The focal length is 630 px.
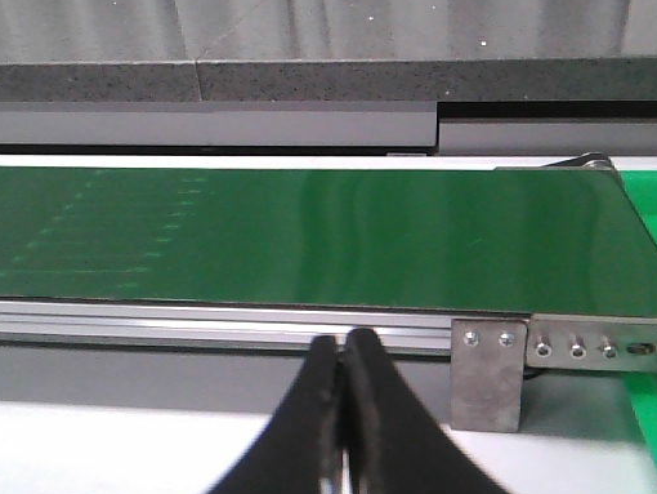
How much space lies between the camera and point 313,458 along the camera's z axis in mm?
76

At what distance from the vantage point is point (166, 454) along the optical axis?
0.327m

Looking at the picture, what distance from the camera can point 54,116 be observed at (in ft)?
2.101

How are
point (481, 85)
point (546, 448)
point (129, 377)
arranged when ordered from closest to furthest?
point (546, 448) < point (129, 377) < point (481, 85)

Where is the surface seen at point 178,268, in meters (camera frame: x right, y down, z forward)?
(-0.079, 0.011, 0.337)

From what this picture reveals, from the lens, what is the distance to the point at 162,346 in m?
0.333

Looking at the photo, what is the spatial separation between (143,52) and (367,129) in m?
0.228

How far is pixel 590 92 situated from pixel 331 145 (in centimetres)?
23.3

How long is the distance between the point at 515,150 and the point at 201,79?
29.4 centimetres

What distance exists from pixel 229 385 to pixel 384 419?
29.1cm

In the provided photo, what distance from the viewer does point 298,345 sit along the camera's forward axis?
0.311m

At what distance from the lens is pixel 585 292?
0.962ft

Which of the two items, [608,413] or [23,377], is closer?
[608,413]

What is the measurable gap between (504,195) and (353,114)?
0.773ft

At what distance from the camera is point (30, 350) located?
40.1cm

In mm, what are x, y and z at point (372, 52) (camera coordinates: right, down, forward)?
(40, -174, 556)

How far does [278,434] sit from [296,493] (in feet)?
0.044

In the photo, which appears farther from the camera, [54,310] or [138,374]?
[138,374]

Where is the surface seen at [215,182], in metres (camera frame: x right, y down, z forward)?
(-0.074, -0.043, 0.416)

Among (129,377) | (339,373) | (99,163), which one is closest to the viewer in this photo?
(339,373)

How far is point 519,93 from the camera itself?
0.529m

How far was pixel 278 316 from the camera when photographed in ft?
1.001

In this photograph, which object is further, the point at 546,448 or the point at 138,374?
the point at 138,374
